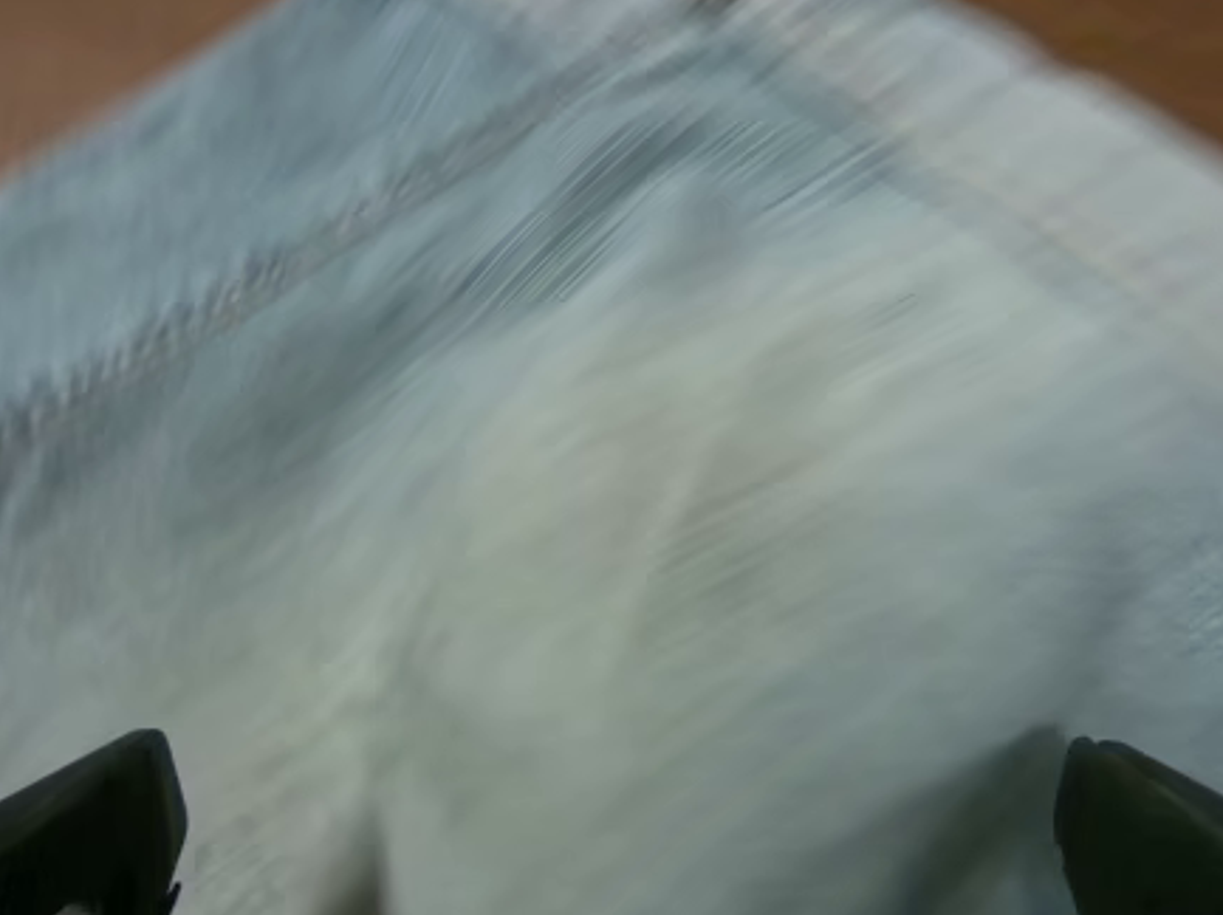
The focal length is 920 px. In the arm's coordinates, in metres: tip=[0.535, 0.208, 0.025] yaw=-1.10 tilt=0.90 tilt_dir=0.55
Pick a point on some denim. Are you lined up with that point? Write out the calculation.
Denim: pixel (631, 419)
Going straight down, the gripper lands at: (663, 812)
Error right in the image ≈ -0.004 m
Error up in the image ≈ 0.062 m
Image right, in the arm's axes = (cos(yaw), sin(yaw)) = (cos(-1.10), sin(-1.10)) = (0.454, -0.891)
Image up, in the arm's axes = (-sin(yaw), cos(yaw)) = (0.891, 0.454)
Move = error right · image right + error up · image up = -0.004 · (0.454, -0.891) + 0.062 · (0.891, 0.454) = (0.053, 0.032) m
Target = tip + move = (0.535, 0.208) + (0.053, 0.032) = (0.588, 0.240) m
Distance to move = √(0.053² + 0.032²) = 0.062 m
Lined up (within 0.02 m)? 0.062 ≥ 0.02, so no
